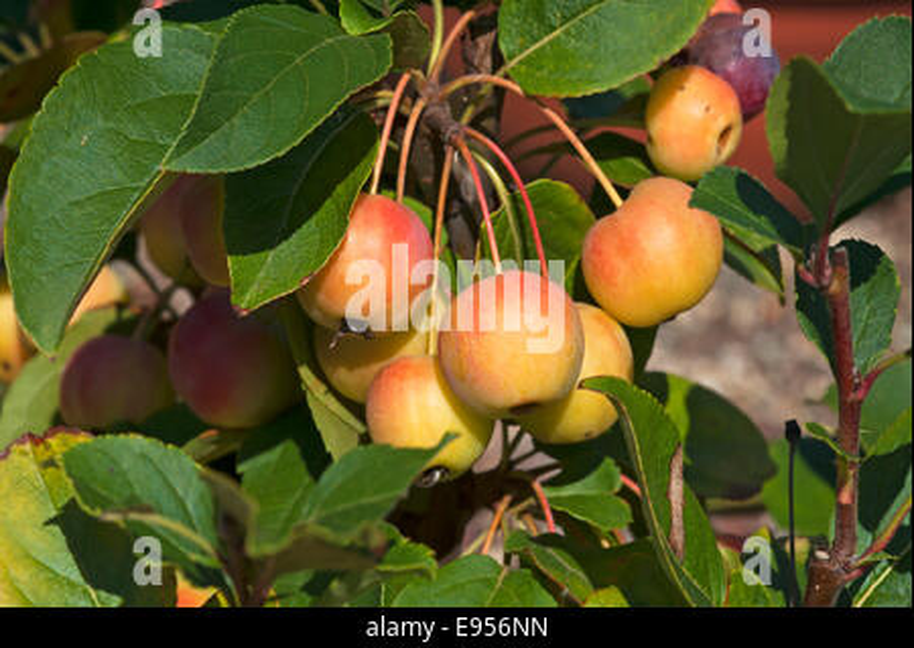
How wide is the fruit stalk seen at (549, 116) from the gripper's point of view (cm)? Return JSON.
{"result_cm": 0.2}
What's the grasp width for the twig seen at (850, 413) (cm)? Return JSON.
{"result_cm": 0.4}
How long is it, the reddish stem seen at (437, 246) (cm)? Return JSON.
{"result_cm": 4.5}
